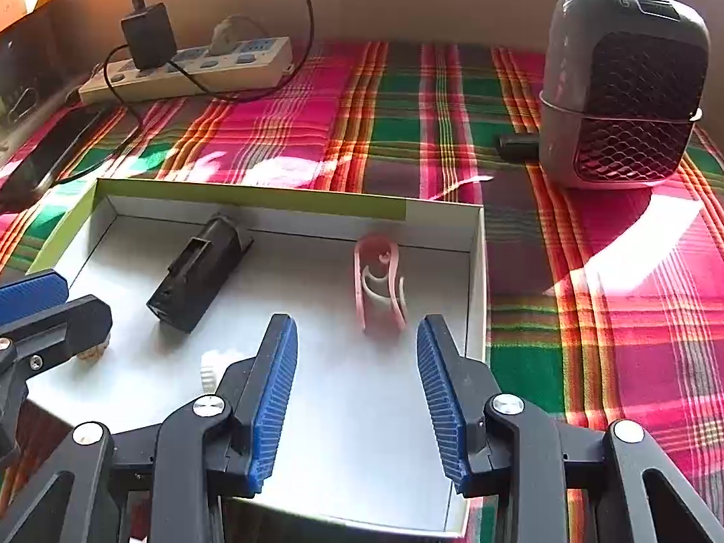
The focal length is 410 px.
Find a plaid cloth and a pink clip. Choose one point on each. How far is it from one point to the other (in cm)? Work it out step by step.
Plaid cloth: at (655, 307), depth ≈ 18.0 cm
Pink clip: at (376, 255), depth ≈ 19.9 cm
Difference across the image ≈ 16.0 cm
Depth difference = 19.9 - 18.0 = 1.9 cm
Straight-line distance = √(difference across the image² + depth difference²) = √(16.0² + 1.9²) = 16.1 cm
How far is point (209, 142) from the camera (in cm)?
31.2
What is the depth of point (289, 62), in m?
0.404
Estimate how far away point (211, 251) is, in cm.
20.4
